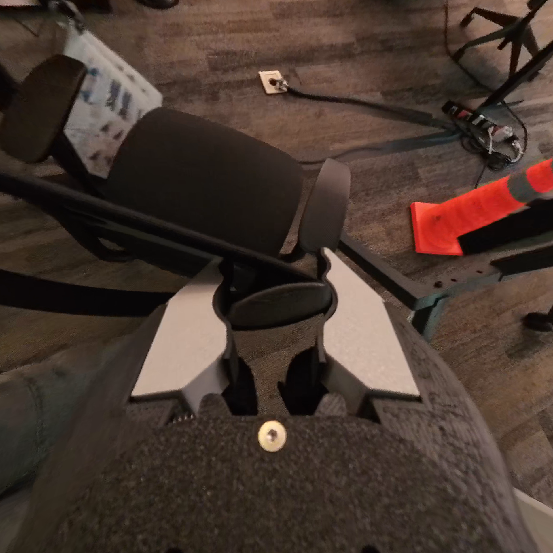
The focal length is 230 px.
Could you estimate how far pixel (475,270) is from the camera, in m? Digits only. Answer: 0.726
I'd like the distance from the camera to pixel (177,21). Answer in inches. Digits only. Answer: 52.1
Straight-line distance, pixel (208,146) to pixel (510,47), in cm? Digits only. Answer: 270.8
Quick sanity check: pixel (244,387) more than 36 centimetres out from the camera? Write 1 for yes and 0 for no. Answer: 0
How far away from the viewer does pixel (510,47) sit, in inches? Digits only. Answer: 70.0
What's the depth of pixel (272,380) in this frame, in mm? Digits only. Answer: 1009
